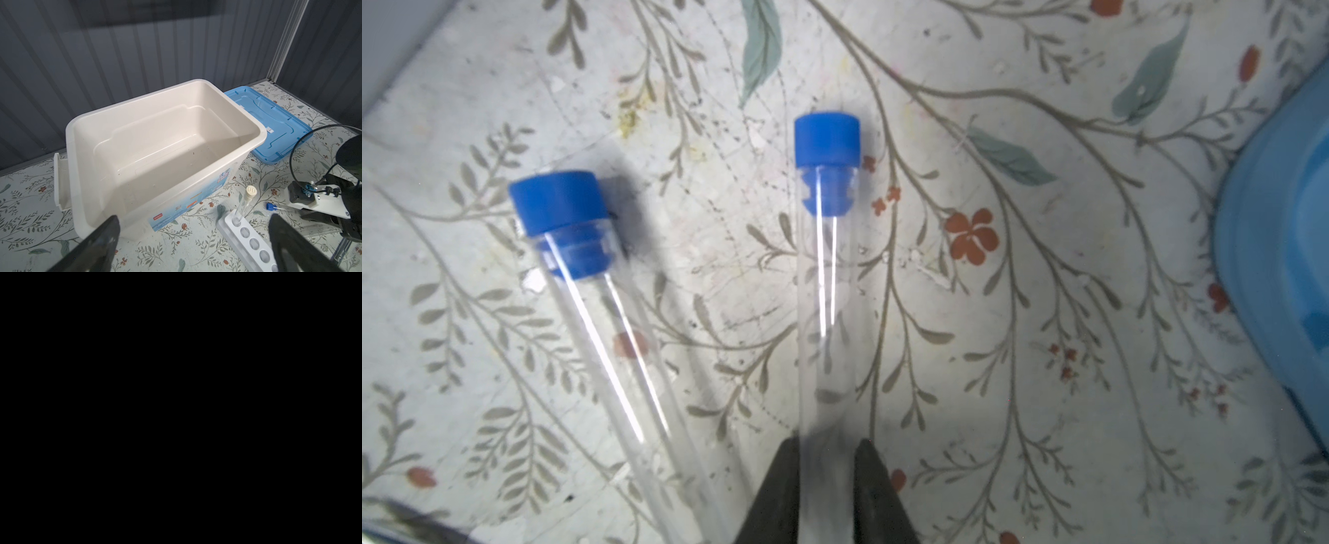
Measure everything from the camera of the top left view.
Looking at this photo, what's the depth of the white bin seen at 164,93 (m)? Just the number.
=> 0.370
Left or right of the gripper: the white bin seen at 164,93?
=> left
